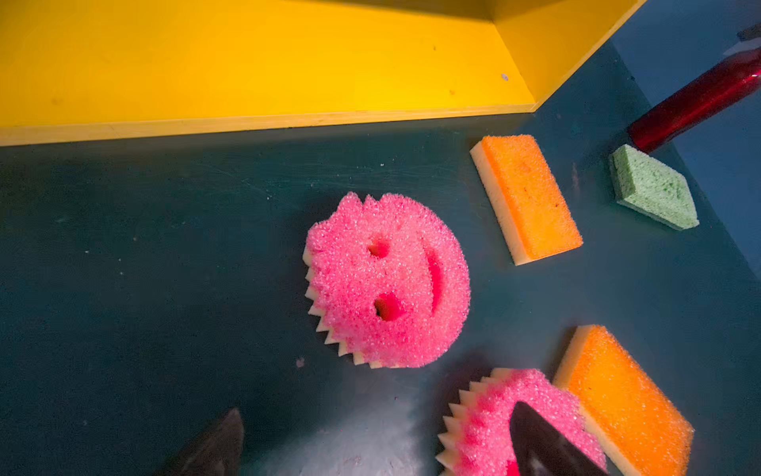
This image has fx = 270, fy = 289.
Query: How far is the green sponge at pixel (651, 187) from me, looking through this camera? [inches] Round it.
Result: 13 in.
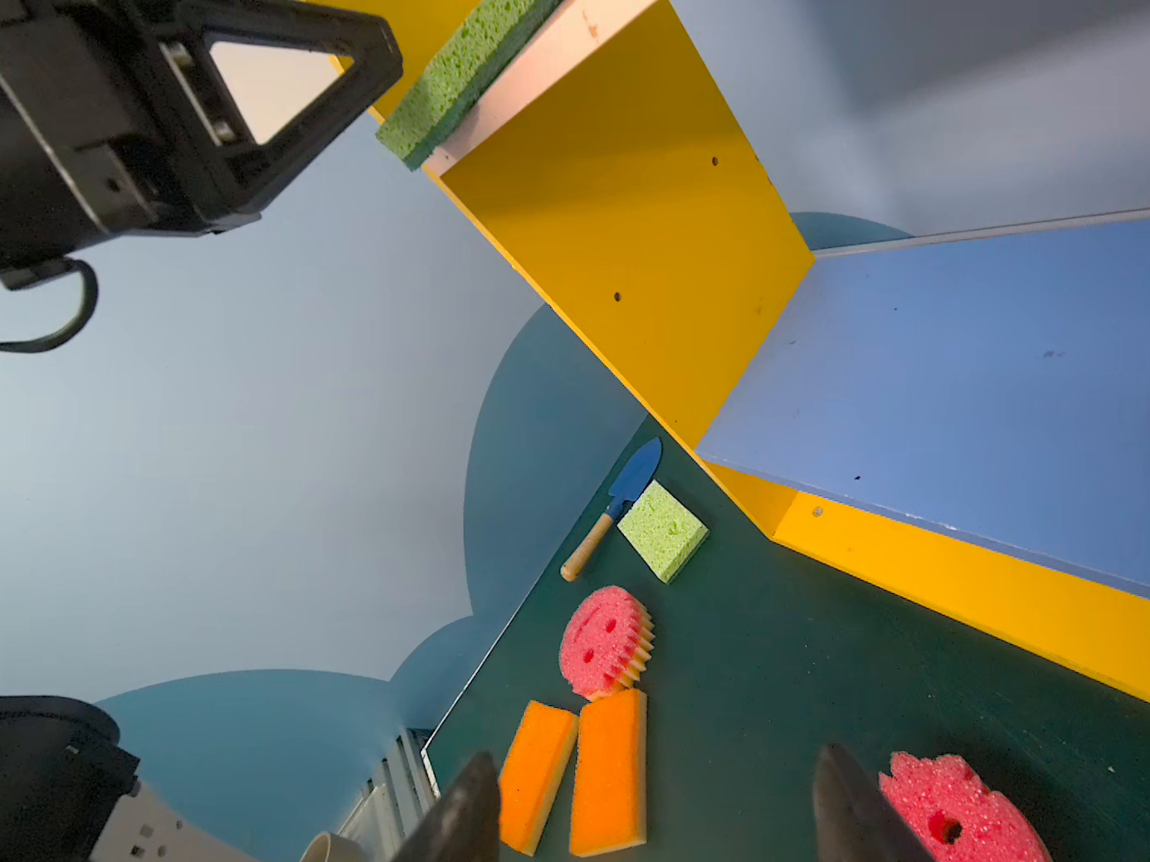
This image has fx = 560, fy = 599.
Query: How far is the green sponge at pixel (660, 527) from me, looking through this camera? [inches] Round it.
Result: 25 in.
